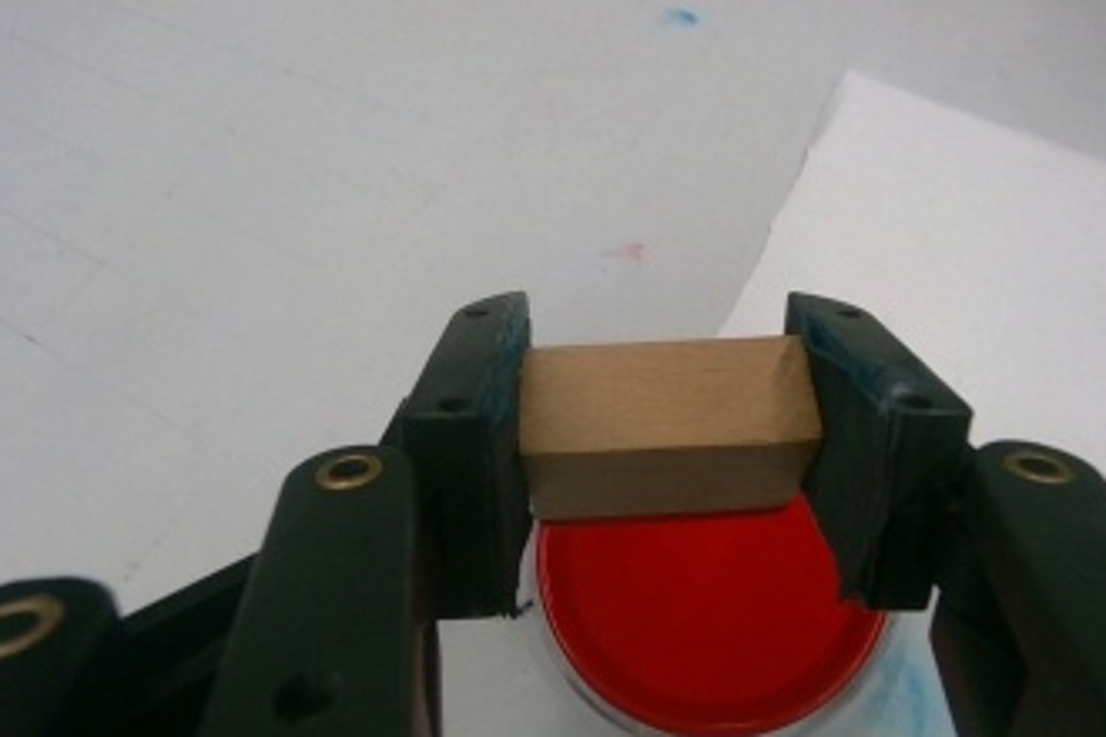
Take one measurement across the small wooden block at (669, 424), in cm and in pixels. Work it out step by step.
Actual size ≈ 2.2 cm
Edges: (666, 344), (674, 515)
Size in pixels = √((674 − 666)² + (515 − 344)²) = 171 px
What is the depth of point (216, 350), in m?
0.209
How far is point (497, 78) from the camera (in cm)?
24.0
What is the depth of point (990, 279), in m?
0.191
